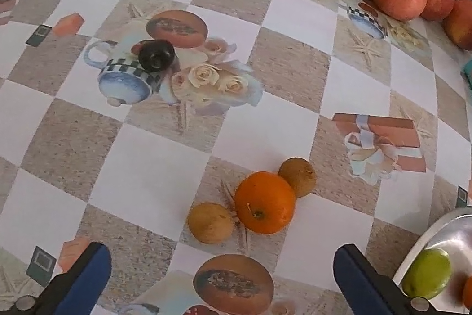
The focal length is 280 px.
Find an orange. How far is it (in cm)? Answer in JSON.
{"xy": [266, 197], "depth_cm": 15.2}
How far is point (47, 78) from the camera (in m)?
0.191
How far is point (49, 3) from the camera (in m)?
0.208
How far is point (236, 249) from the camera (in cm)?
17.4
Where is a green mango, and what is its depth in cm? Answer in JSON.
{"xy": [425, 279], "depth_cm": 14.9}
